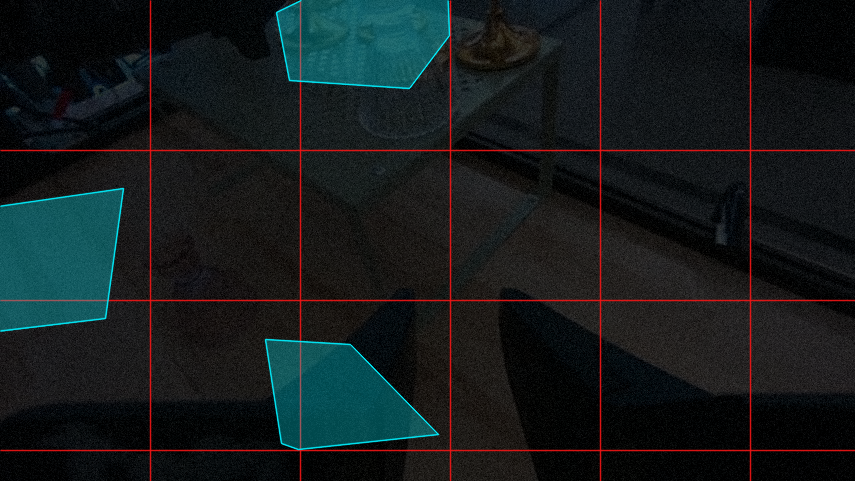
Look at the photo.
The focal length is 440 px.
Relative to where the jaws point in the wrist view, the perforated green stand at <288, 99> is 0.038m up.
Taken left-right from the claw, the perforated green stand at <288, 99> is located 0.116m left.
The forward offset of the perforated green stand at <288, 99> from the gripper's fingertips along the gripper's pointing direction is 0.252m.
